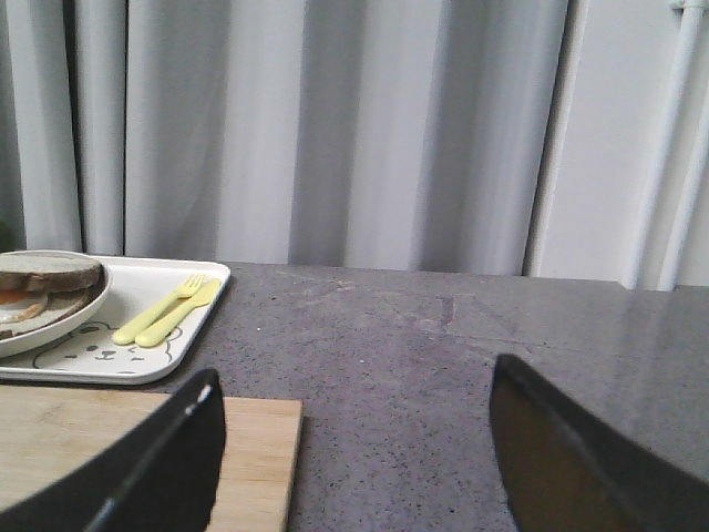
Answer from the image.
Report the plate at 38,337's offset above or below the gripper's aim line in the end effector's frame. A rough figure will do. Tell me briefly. Move 160 mm down.
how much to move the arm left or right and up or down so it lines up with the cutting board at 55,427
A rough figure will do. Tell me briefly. Slide 203 mm left and 169 mm down.
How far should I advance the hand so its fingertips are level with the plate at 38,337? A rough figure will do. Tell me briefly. 314 mm more.
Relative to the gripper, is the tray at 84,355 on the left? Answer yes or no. yes
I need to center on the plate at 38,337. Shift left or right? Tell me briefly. My answer: left.
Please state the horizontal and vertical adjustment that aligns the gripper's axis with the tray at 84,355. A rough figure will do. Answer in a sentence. It's 241 mm left and 184 mm down in the gripper's frame.
